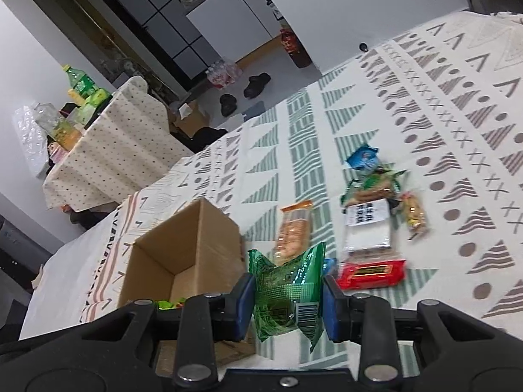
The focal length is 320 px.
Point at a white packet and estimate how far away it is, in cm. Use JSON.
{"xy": [367, 226], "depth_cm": 32.9}
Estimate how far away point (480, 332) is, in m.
0.068
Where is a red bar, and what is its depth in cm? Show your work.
Position in the image: (371, 273)
Edges: (370, 262), (372, 288)
Span in pixels = sqrt((372 - 370)^2 + (288 - 262)^2) = 26 px
Real span: about 2.5 cm
Depth = focal length * real span / span in pixels = 320 * 2.5 / 26 = 30.8 cm
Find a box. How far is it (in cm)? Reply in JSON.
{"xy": [211, 231], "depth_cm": 38.7}
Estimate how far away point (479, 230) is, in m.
0.267
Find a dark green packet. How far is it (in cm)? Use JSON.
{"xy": [288, 290], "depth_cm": 12.9}
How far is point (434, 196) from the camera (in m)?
0.326
